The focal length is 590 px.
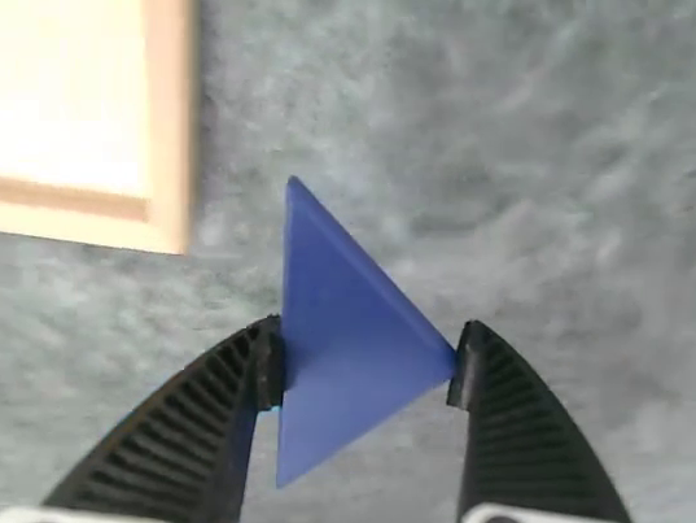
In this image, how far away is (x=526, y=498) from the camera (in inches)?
3.34

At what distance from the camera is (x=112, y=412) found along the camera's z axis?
8.27 inches

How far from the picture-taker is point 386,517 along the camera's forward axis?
0.769ft

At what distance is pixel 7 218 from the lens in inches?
6.34

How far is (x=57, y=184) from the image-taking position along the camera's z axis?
6.51 inches

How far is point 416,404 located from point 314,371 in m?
0.091

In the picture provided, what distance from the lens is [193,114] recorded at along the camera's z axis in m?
0.155

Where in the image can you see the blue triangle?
(336, 286)

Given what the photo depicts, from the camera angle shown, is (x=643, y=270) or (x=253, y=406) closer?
(x=253, y=406)

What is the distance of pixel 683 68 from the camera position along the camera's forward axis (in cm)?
15.0

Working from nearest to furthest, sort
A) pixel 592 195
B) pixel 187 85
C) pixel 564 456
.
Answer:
pixel 564 456
pixel 187 85
pixel 592 195

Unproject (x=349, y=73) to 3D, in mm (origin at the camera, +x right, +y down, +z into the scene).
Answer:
(0, -49, 152)

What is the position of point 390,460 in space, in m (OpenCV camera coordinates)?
(0.015, 0.072, 0.220)

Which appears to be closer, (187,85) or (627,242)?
(187,85)

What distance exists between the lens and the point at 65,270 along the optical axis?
18.1 cm

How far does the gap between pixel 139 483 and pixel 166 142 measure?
94 mm

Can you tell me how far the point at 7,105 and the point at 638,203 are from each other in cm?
17.5

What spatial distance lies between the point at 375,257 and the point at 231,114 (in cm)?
5.9
